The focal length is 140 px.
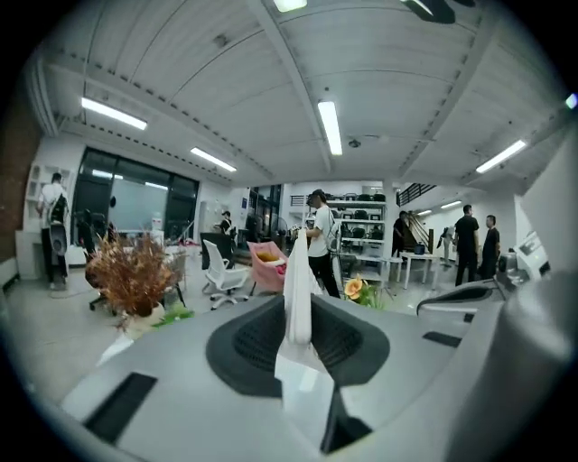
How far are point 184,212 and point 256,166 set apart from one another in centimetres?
255.7

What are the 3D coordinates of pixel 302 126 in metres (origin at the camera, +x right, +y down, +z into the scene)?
(0.185, -1.722, 1.953)

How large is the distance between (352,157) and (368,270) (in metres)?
2.645

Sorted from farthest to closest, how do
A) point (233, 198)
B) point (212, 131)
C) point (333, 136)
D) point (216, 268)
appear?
point (233, 198) > point (212, 131) > point (333, 136) > point (216, 268)

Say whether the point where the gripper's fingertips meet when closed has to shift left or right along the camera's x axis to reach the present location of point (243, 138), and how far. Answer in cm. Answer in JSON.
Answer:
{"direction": "left", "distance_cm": 94.7}

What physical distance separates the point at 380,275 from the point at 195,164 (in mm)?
5647

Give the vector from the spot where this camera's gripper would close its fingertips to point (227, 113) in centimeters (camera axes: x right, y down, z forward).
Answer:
(-100.4, -186.8, 150.4)

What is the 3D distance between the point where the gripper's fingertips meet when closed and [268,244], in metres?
2.333

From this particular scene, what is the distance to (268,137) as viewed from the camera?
7.501 feet

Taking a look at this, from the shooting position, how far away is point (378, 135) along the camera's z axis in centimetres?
184.4

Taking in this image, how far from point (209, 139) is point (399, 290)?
4708mm

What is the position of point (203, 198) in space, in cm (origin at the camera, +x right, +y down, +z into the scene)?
(-267.8, -95.9, 369.2)

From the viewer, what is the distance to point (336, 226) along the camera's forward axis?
1.599 m

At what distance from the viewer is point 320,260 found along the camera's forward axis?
1641 mm

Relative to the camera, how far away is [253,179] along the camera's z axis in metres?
4.316

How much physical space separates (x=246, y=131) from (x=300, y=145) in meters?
1.097

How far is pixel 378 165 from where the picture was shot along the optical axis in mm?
2824

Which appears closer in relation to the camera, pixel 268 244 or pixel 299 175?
pixel 268 244

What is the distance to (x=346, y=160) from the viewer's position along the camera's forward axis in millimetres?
2844

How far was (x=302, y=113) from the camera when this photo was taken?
1652 mm

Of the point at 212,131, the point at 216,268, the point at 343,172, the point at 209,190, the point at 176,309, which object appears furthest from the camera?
the point at 209,190

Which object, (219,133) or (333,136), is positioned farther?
(219,133)

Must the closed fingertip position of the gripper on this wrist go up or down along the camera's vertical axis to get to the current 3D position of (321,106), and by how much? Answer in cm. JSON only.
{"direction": "up", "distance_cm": 143.5}

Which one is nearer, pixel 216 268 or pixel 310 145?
pixel 216 268

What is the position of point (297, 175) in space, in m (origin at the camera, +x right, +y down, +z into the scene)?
(0.189, -1.551, 3.746)

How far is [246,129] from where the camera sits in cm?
204.7

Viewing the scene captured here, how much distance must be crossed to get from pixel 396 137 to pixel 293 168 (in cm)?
253.8
